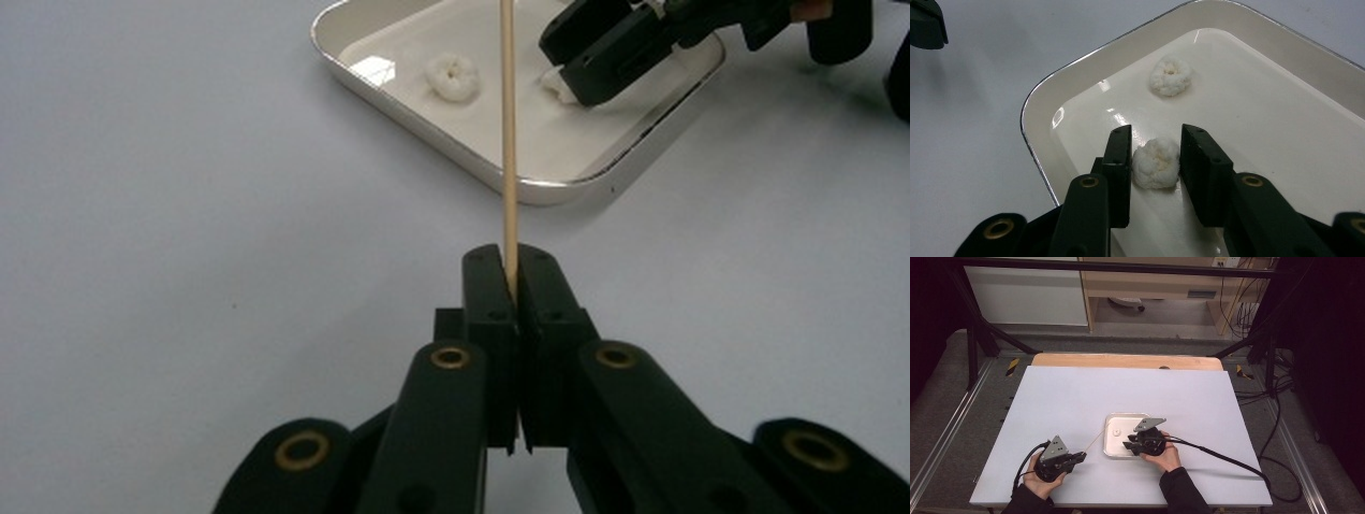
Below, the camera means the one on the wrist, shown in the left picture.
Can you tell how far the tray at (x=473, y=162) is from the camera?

I'd say 16.9 centimetres.

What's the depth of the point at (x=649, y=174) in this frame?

Somewhere near 19.0 centimetres.

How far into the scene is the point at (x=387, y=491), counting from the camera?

The depth is 4.8 centimetres.

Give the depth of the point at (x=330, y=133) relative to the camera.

About 19.4 centimetres.

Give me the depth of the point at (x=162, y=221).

16.4 centimetres from the camera.

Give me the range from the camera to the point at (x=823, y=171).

The depth is 19.5 centimetres.

